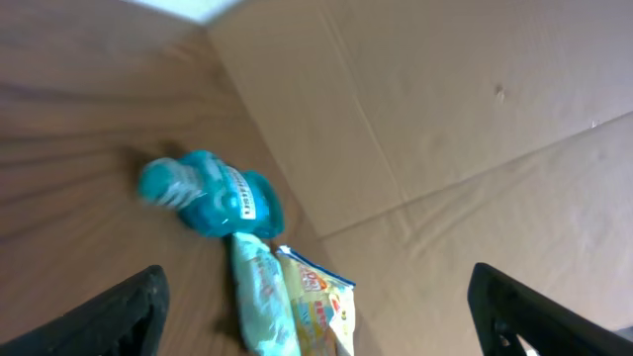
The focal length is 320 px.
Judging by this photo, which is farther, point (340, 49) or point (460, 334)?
point (460, 334)

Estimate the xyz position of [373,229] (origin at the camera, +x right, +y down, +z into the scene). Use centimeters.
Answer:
(10.8, 9.7, 58.3)

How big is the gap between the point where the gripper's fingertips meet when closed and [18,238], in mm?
152

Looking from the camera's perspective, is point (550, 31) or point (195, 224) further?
point (550, 31)

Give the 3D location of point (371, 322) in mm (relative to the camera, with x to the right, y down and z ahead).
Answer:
(116, 293, 641)

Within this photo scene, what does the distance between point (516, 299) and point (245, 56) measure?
510 mm

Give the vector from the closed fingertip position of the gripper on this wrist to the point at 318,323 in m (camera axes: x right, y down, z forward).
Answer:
(0.006, 0.127, 0.256)

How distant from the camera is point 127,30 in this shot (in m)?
0.328

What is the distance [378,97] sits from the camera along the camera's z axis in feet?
1.669

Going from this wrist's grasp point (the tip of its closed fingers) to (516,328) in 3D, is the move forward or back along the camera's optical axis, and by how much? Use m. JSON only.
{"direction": "back", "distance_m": 0.021}

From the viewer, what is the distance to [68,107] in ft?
0.706

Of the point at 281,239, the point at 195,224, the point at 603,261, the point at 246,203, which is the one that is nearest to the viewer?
the point at 195,224

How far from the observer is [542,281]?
0.586 m

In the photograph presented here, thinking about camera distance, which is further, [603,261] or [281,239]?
[603,261]

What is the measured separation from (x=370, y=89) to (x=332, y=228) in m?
0.253

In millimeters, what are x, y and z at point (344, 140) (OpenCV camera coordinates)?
(52, -60, 536)

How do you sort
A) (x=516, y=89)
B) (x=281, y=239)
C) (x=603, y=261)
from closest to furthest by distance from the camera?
1. (x=281, y=239)
2. (x=516, y=89)
3. (x=603, y=261)

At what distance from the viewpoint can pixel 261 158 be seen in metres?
0.521

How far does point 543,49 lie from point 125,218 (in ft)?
1.890

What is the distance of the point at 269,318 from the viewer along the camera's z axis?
0.264 metres

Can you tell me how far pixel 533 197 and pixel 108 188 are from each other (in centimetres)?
60.7

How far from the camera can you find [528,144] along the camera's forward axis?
51.4 cm

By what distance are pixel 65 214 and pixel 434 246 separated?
55.1 cm

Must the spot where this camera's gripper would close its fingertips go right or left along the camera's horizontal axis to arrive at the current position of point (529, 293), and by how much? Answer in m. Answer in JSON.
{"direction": "right", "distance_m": 0.049}

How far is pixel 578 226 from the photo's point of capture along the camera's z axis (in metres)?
0.549

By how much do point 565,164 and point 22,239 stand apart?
664 mm

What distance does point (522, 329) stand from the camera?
7.1cm
